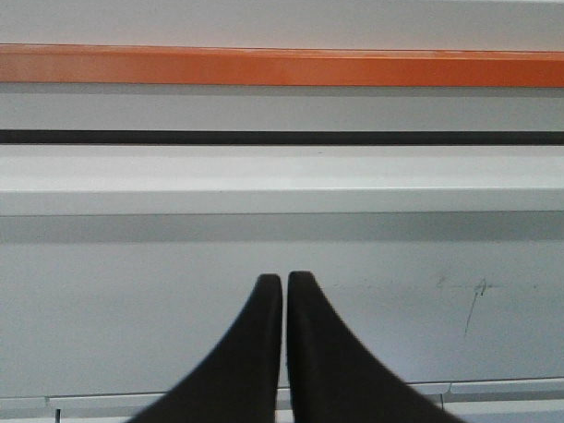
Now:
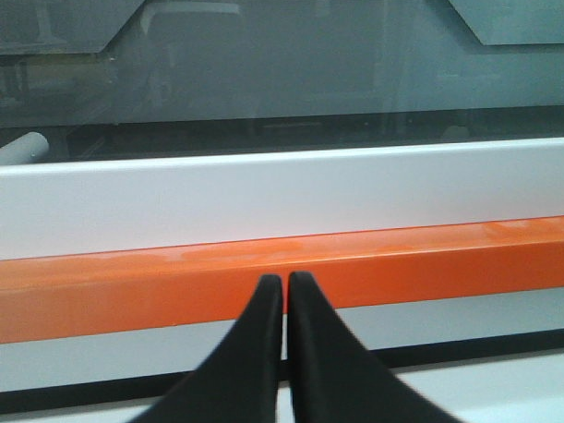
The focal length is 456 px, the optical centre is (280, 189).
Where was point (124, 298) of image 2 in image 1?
[229, 63]
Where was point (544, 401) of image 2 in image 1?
[468, 162]
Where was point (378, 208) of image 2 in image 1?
[377, 31]
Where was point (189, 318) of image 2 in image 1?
[262, 81]
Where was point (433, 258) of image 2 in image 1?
[406, 60]
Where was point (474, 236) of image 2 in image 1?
[435, 52]
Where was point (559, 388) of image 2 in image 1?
[480, 158]
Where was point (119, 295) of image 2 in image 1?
[226, 61]
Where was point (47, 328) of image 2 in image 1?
[187, 76]
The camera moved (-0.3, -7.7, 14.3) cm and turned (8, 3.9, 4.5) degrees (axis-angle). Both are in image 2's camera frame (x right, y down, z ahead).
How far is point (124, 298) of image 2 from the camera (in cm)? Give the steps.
Match in image 1: (229, 63)
Lens distortion: small
Without the rotation = (229, 63) rotated by (-8, -3.9, -4.5) degrees = (192, 134)
Disparity in y = 134 - 298 = -164 px
Pixels from centre = 134 - 189 = -55 px
Depth = (focal length * move down - pixels from centre * move ahead) / disparity = (456 * (-7.7) - (-55) * 14.3) / (-164) = (-3511.2 - (-786.5)) / (-164) = -2724.7 / (-164) = 16.6 cm
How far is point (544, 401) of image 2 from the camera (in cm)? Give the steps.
Match in image 1: (468, 162)
Lens distortion: small
Without the rotation = (468, 162) rotated by (-8, -3.9, -4.5) degrees = (432, 212)
Disparity in y = 212 - 401 = -189 px
Pixels from centre = 212 - 189 = 23 px
Depth = (focal length * move down - pixels from centre * move ahead) / disparity = (456 * (-7.7) - 23 * 14.3) / (-189) = (-3511.2 - 328.9) / (-189) = -3840.1 / (-189) = 20.3 cm
